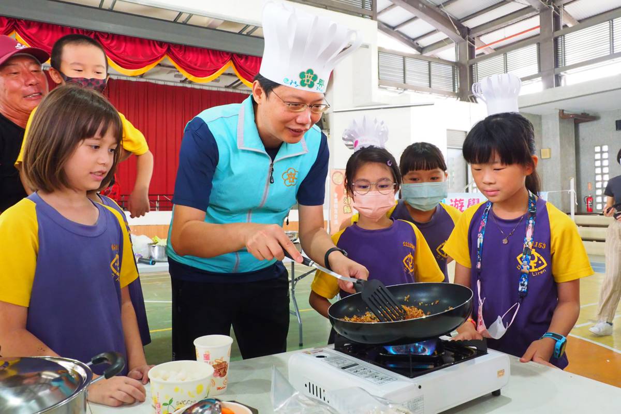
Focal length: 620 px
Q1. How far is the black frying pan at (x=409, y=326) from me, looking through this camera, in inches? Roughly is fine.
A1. Maybe 45 inches.

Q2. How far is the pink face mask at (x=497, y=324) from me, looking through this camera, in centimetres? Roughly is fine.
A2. I'd estimate 149 centimetres.

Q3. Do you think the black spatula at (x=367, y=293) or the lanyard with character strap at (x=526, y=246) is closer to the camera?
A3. Pretty sure it's the black spatula.

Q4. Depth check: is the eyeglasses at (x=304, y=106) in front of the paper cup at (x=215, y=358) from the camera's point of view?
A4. No.

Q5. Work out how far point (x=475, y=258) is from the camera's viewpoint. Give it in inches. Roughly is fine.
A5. Somewhere near 67 inches.

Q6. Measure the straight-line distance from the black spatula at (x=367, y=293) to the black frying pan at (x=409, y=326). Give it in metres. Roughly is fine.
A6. Around 0.26 metres.

